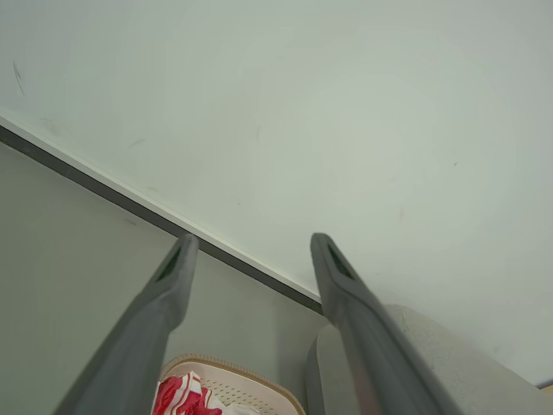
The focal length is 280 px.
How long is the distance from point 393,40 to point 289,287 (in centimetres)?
69.1

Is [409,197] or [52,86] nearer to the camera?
[52,86]

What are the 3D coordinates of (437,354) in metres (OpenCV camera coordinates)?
(0.305, 0.278, 0.543)

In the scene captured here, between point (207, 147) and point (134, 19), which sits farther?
point (207, 147)

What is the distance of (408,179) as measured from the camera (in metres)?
0.708

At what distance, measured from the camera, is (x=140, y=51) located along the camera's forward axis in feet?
1.707

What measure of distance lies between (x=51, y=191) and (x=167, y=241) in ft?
0.966

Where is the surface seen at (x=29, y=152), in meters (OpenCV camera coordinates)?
(-0.582, -0.132, 0.599)

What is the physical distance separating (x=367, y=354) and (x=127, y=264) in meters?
0.658

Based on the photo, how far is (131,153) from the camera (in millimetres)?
628

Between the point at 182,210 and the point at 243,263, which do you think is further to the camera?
the point at 243,263

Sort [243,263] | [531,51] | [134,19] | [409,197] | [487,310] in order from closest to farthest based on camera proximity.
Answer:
1. [134,19]
2. [531,51]
3. [409,197]
4. [243,263]
5. [487,310]

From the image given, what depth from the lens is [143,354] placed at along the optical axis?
0.201 ft

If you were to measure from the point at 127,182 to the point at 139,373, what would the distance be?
70.7cm

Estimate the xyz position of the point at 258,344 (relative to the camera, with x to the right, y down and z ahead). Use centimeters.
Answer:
(-4.5, 35.6, 71.4)

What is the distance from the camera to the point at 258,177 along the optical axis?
68.4 cm

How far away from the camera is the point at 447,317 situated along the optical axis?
1.025 meters

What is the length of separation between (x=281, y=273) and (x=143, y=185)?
1.565ft

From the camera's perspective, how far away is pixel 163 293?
3.01 inches

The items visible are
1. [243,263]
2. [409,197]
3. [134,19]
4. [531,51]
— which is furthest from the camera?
[243,263]

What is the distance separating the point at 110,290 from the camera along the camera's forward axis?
54.0cm

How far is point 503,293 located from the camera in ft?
3.148

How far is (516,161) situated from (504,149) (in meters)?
0.053
